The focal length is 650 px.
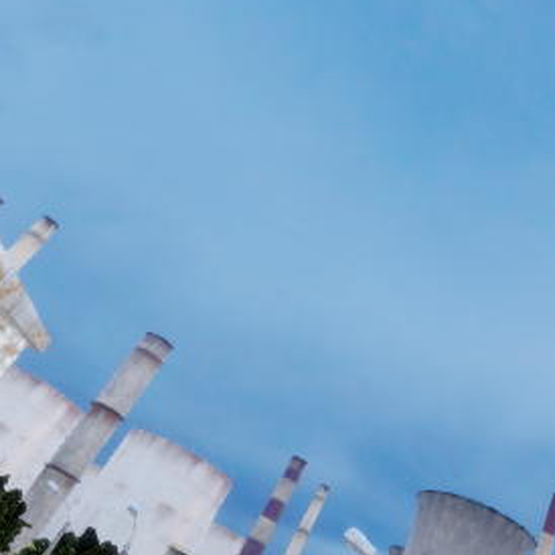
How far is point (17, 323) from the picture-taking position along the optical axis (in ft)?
57.1

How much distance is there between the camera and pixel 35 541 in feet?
229

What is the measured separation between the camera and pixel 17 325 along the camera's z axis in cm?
1758

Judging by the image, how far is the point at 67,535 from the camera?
212ft

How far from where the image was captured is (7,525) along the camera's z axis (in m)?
49.9
